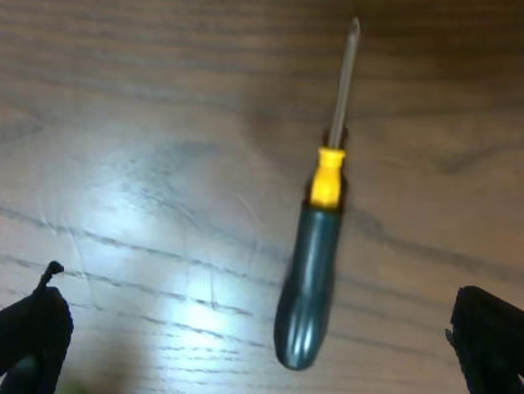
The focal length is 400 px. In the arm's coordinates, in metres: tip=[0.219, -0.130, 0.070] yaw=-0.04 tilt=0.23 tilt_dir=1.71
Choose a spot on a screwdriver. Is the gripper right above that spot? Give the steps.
Screwdriver: pixel (311, 276)
Where the gripper would land: (265, 214)
Error right in the picture ≈ 0.020 m
Error up in the picture ≈ -0.021 m
Picture right, in the arm's axes = (cos(yaw), sin(yaw)) = (cos(-0.04), sin(-0.04)) = (0.999, -0.040)
Picture up, in the arm's axes = (-sin(yaw), cos(yaw)) = (0.040, 0.999)
Move = error right × picture right + error up × picture up = 0.020 × (0.999, -0.040) + (-0.021) × (0.040, 0.999) = (0.019, -0.022) m
New position = tip + move = (0.219, -0.130) + (0.019, -0.022) = (0.238, -0.152) m
Distance to move = √(0.019² + (-0.022)²) = 0.029 m
Lined up (within 0.02 m)? 0.029 ≥ 0.02, so no
